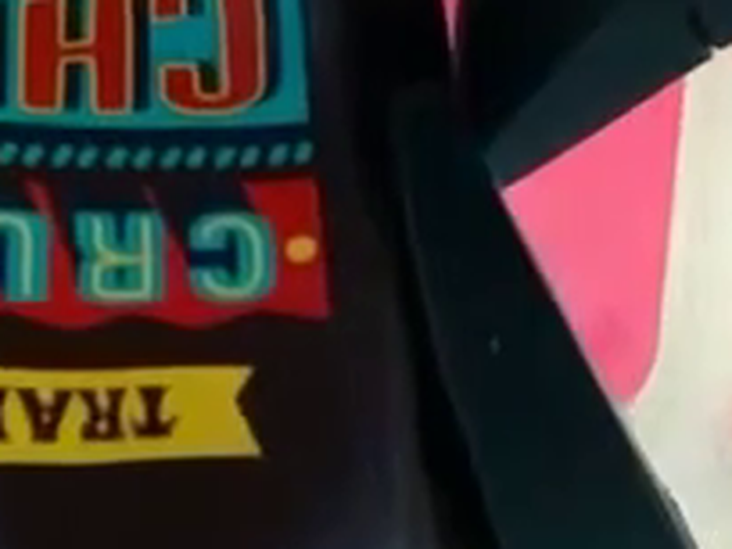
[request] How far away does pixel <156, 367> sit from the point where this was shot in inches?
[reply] about 2.6 in
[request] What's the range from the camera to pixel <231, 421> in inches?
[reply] about 2.6 in
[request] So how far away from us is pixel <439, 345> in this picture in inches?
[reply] about 2.9 in
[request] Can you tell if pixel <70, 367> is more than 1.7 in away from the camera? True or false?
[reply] true
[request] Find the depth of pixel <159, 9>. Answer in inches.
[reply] about 3.0 in
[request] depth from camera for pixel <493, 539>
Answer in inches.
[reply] about 2.8 in
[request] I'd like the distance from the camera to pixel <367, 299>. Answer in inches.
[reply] about 2.9 in
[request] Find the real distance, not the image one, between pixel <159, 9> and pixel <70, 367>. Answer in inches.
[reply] about 1.0 in
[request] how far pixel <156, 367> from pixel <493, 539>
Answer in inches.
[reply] about 0.9 in
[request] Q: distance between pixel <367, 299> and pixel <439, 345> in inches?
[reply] about 0.2 in
